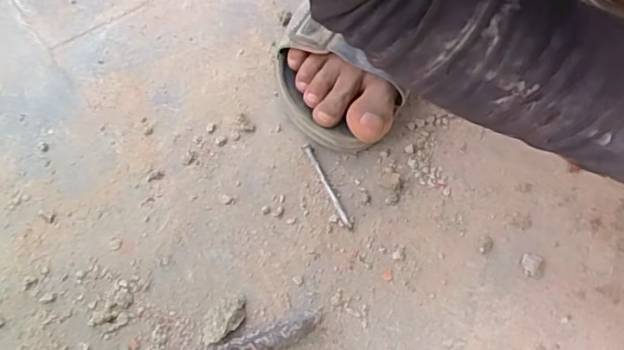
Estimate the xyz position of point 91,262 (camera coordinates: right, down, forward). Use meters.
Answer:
(-0.144, 0.057, 0.337)

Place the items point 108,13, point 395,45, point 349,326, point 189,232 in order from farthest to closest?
point 108,13, point 189,232, point 349,326, point 395,45

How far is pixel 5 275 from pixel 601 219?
0.401 metres

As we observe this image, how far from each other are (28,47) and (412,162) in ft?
1.084

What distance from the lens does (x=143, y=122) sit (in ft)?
1.304

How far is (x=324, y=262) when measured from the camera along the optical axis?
33.9 cm

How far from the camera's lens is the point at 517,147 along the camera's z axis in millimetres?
384

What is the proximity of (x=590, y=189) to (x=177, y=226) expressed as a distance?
11.59 inches

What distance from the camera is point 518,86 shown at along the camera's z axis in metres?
0.223

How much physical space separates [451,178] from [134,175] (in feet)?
0.752

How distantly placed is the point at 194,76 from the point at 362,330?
0.242 meters

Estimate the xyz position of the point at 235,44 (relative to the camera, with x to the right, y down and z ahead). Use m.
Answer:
(-0.065, -0.111, 0.440)

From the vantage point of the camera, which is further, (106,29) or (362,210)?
(106,29)

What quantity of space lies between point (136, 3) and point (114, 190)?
0.194 m

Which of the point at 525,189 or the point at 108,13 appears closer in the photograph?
the point at 525,189

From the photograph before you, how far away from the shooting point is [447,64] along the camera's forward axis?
8.95 inches

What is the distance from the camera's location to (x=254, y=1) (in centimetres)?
46.8

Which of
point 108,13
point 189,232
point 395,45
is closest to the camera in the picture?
point 395,45

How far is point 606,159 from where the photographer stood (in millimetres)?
227

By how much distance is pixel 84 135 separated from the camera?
389 millimetres

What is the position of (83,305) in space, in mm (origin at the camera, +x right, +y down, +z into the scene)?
(-142, 81, 322)

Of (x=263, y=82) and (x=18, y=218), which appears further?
(x=263, y=82)

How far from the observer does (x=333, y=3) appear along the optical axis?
0.229 m
